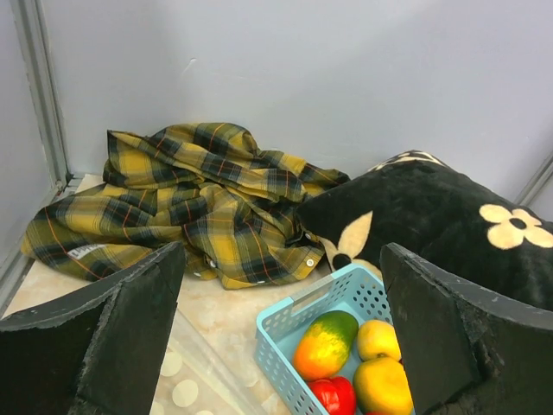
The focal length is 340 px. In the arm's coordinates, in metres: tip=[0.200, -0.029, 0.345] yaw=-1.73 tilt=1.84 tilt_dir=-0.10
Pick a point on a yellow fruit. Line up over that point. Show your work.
Yellow fruit: pixel (381, 385)
Where the gripper would land: below the image
Gap right in the image ≈ 0.175 m
Gap up in the image ≈ 0.104 m
Image right, in the arm's axes = (cos(yaw), sin(yaw)) = (cos(-1.73), sin(-1.73)) = (-0.159, -0.987)
Image up, in the arm's axes = (-sin(yaw), cos(yaw)) = (0.987, -0.159)
Move = gap right * image right + gap up * image up = 0.175 * (-0.159, -0.987) + 0.104 * (0.987, -0.159) = (0.075, -0.189) m
New position = tip + move = (0.200, -0.029) + (0.075, -0.189) = (0.275, -0.218) m
Length of the move = sqrt(0.075^2 + (-0.189)^2) = 0.203 m
Lined up before the move (within 0.02 m)? 0.203 >= 0.02, so no
